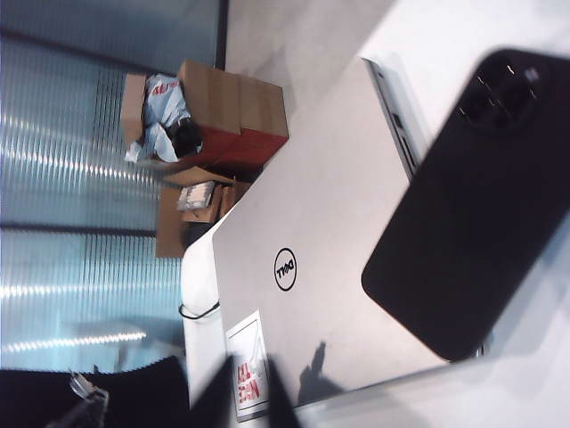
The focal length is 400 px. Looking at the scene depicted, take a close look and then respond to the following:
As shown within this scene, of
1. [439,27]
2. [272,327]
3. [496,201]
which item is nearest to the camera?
[496,201]

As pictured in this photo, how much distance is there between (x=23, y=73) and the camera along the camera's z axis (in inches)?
80.27

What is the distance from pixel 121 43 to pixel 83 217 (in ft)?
3.289

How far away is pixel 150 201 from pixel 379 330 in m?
2.216

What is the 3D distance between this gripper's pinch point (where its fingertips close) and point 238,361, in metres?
0.378

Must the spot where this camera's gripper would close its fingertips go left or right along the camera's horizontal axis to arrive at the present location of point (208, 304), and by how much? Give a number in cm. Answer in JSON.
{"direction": "left", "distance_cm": 10.9}

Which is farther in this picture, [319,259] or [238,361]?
[238,361]

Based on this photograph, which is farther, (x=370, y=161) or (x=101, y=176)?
(x=101, y=176)

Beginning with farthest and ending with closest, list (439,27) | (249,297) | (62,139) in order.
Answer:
(62,139)
(249,297)
(439,27)

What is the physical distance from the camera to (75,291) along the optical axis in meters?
2.082

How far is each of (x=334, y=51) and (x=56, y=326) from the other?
6.063 ft

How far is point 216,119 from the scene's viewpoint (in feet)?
5.347

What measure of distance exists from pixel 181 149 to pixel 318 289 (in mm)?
1349

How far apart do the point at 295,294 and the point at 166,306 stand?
2.118 m

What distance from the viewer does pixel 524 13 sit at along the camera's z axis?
0.738 feet

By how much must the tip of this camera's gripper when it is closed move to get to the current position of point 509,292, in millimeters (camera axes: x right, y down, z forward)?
(115, 2, 101)

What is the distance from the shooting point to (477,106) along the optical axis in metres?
0.223

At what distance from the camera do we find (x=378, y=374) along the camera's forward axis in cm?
26.8

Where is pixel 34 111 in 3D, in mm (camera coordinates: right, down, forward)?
(-1292, -508, 2052)

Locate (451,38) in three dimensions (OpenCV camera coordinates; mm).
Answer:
(105, -113, 265)

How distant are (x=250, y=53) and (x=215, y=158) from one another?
2.467ft

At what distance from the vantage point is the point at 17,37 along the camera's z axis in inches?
80.07

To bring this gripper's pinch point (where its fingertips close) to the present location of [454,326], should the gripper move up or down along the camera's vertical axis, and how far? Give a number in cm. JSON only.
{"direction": "down", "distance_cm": 2.3}

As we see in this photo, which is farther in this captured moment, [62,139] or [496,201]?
[62,139]

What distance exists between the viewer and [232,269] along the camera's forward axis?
0.480m

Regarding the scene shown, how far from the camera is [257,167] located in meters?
2.028

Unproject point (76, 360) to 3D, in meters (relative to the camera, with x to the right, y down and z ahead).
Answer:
(-1.083, 0.748, 2.058)
